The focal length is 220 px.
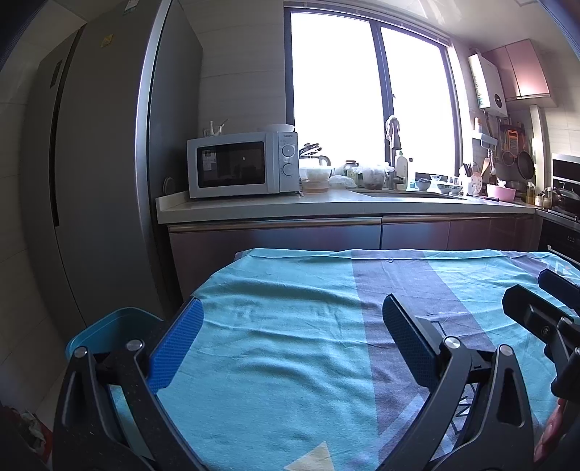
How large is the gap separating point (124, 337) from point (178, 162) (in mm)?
734

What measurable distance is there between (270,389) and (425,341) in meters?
0.152

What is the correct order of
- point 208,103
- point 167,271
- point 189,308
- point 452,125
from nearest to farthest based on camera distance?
1. point 189,308
2. point 167,271
3. point 208,103
4. point 452,125

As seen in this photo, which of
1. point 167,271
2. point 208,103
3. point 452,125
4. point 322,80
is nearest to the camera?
point 167,271

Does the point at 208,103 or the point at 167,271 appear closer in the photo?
the point at 167,271

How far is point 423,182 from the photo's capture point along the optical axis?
1212 millimetres

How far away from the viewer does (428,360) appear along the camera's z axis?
0.061m

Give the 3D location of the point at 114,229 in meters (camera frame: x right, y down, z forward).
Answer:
(-0.559, -0.014, 0.541)

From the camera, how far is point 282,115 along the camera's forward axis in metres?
1.110

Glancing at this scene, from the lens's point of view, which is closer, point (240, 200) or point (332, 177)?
point (240, 200)

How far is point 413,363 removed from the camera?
0.072 m

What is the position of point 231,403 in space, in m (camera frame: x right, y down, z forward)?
(-0.051, 0.143, 0.144)

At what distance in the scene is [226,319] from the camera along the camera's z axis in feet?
0.862

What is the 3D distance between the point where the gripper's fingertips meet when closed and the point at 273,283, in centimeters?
21.5

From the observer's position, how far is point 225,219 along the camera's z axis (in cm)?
67.0

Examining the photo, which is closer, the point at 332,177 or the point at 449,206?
the point at 449,206

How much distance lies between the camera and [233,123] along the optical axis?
3.559 ft

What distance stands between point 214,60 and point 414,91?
1393mm

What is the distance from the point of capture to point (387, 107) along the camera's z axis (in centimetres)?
123.6

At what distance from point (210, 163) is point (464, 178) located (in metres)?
1.714

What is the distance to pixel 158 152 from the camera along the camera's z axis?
2.106 ft

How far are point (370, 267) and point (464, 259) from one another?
242 millimetres

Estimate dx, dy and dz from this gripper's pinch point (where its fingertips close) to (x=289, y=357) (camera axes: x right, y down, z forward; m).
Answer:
(-0.002, 0.090, 0.071)

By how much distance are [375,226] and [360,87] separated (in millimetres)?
1081

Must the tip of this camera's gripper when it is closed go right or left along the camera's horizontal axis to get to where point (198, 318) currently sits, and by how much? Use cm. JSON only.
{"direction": "left", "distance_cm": 4.8}

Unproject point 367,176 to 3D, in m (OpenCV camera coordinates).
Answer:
(0.424, -0.322, 1.174)

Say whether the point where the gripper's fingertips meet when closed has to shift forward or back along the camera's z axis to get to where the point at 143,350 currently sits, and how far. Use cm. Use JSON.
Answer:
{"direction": "back", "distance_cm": 7.0}
